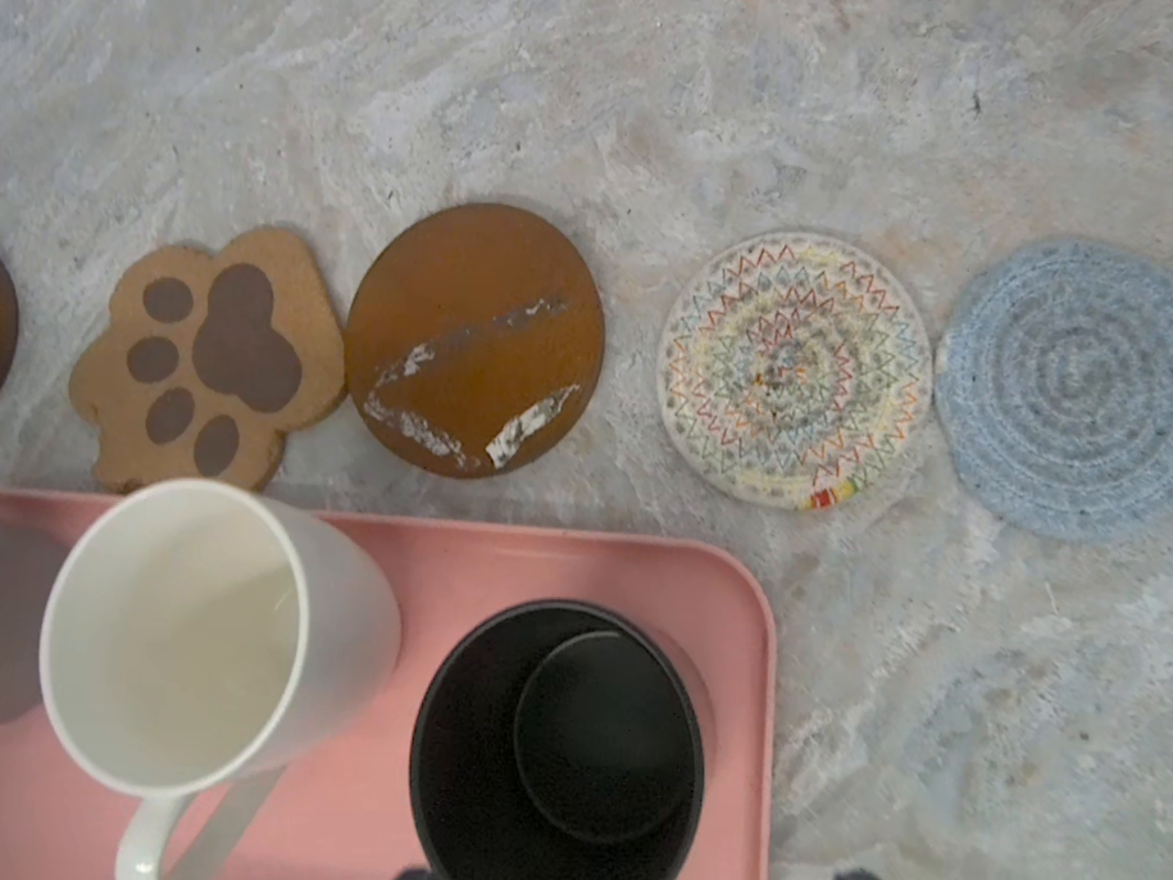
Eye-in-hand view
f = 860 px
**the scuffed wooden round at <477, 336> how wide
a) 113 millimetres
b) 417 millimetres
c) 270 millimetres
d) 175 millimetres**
a

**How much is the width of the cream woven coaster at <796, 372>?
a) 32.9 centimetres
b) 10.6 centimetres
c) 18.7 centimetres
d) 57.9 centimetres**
b

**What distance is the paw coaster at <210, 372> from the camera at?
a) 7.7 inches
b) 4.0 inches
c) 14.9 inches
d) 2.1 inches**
c

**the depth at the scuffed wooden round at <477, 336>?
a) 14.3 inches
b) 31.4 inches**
a

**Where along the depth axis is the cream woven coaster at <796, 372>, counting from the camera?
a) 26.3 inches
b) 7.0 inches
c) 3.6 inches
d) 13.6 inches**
d

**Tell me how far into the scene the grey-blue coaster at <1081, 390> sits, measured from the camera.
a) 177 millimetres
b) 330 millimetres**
b

